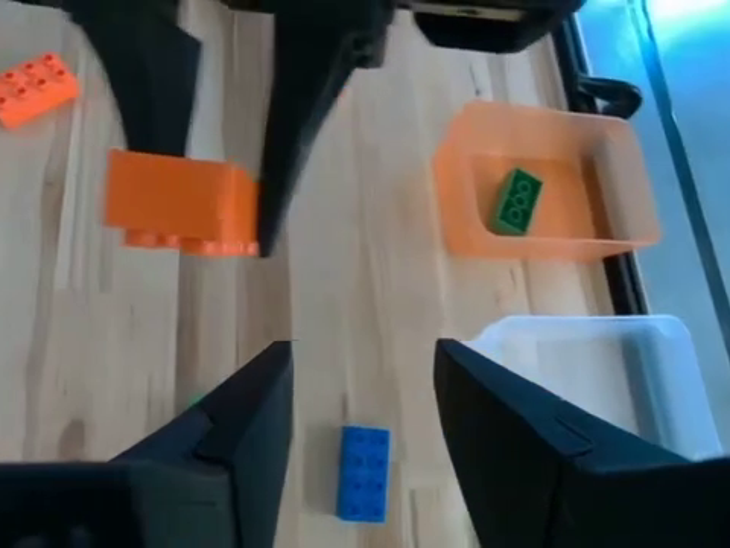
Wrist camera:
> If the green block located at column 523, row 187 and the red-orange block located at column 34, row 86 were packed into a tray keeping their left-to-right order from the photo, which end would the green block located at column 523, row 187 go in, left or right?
right
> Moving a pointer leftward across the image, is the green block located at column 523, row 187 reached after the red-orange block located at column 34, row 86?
no
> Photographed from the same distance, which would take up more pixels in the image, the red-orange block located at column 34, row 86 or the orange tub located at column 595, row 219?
the orange tub
